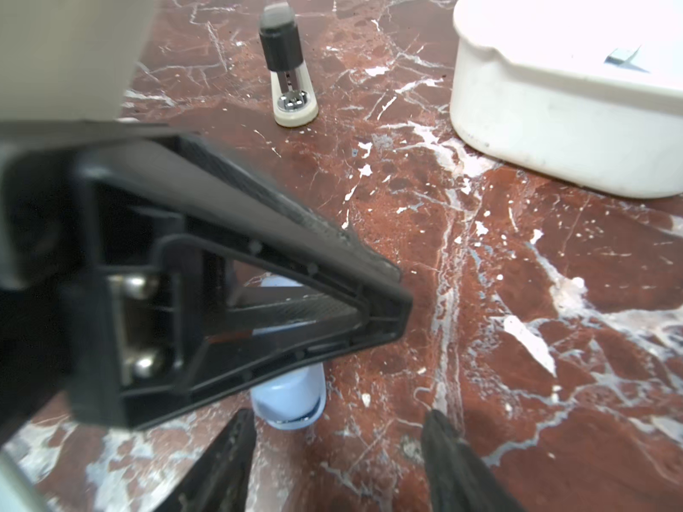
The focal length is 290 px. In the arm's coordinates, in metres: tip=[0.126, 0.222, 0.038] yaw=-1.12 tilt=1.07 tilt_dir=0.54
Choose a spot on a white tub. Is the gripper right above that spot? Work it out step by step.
White tub: at (628, 132)
Where the gripper would land: (344, 432)
Gap right in the picture ≈ 0.140 m
Gap up in the picture ≈ 0.109 m
Picture right, in the arm's axes = (cos(yaw), sin(yaw)) = (cos(-1.12), sin(-1.12)) = (0.436, -0.900)
Picture up, in the arm's axes = (-sin(yaw), cos(yaw)) = (0.900, 0.436)
Move = gap right × picture right + gap up × picture up = 0.140 × (0.436, -0.900) + 0.109 × (0.900, 0.436) = (0.159, -0.078) m
New position = tip + move = (0.126, 0.222) + (0.159, -0.078) = (0.285, 0.144) m
Distance to move = √(0.159² + (-0.078)²) = 0.177 m
Lined up (within 0.02 m)? 0.177 ≥ 0.02, so no
